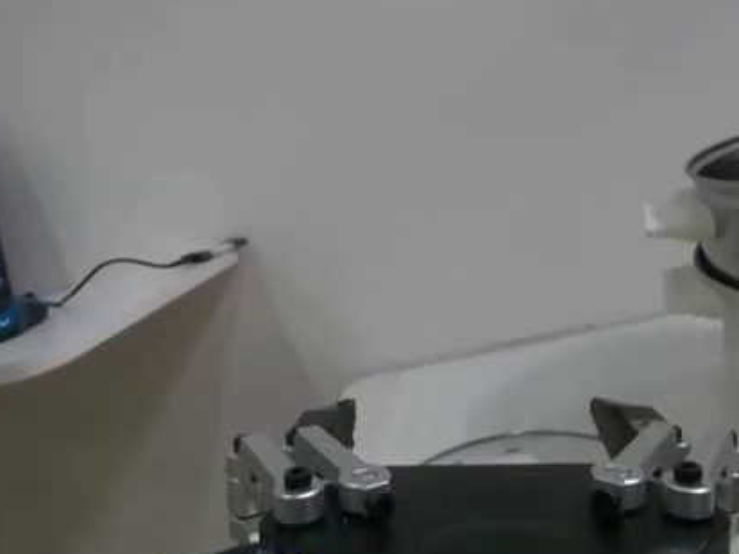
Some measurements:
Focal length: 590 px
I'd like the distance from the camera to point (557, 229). 709 mm
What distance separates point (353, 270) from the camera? 788 mm
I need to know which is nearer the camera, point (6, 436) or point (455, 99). Point (455, 99)
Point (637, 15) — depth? 621 mm
